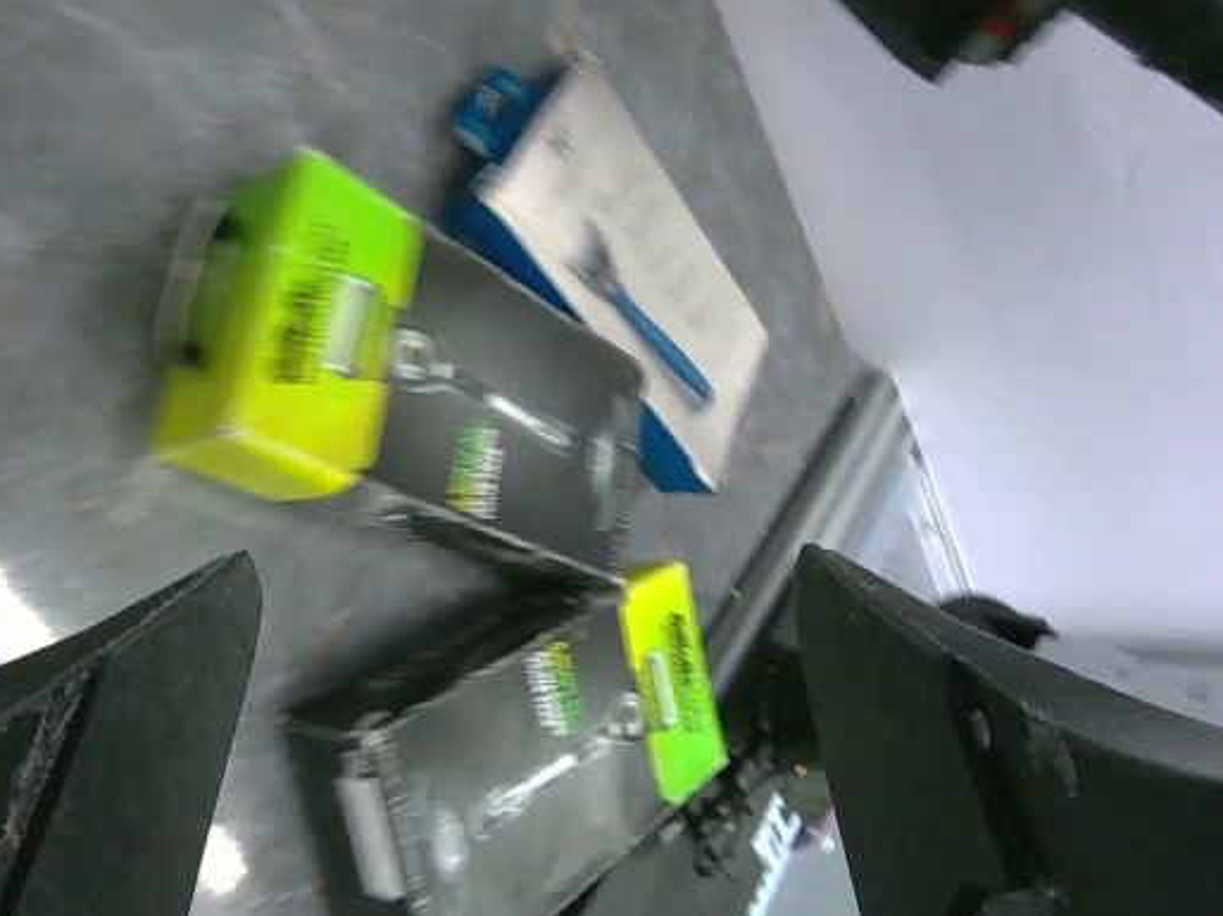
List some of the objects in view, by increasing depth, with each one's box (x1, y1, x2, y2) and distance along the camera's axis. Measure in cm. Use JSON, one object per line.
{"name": "black box", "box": [155, 150, 642, 581], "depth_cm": 28.7}
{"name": "blue fork", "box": [571, 226, 714, 402], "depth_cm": 42.3}

